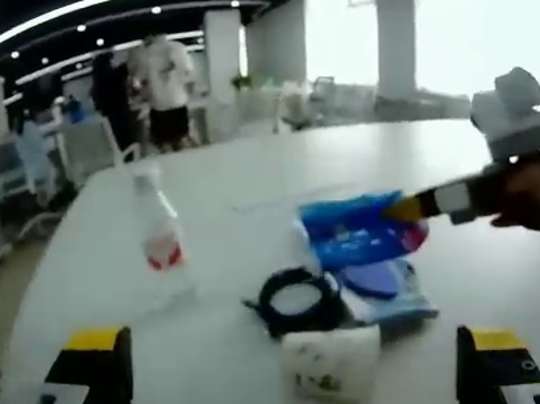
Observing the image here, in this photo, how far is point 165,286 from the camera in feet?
1.20

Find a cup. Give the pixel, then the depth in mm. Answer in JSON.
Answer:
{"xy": [332, 359], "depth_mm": 190}

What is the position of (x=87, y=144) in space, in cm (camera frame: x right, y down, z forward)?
(-150.9, -48.3, 191.3)

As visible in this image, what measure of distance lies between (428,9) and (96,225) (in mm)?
3090

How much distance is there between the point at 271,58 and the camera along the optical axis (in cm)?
540.1

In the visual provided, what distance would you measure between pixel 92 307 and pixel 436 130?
1500 mm

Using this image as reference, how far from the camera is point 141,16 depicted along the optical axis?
4.14 m

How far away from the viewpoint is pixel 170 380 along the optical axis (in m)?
0.23

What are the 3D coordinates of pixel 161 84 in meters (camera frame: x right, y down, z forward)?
(-0.999, -1.062, 2.250)

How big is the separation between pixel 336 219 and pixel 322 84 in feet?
10.00

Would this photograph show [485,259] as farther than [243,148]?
No

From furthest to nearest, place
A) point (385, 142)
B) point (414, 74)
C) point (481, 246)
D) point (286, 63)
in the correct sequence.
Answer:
point (286, 63), point (414, 74), point (385, 142), point (481, 246)

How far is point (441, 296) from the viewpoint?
0.969 feet

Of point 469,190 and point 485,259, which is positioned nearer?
point 469,190

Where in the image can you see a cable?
[299, 298]

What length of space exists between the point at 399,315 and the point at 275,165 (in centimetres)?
60.2

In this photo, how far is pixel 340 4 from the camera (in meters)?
3.16

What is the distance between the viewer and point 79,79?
485.5 cm

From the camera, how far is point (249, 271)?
38.6 centimetres
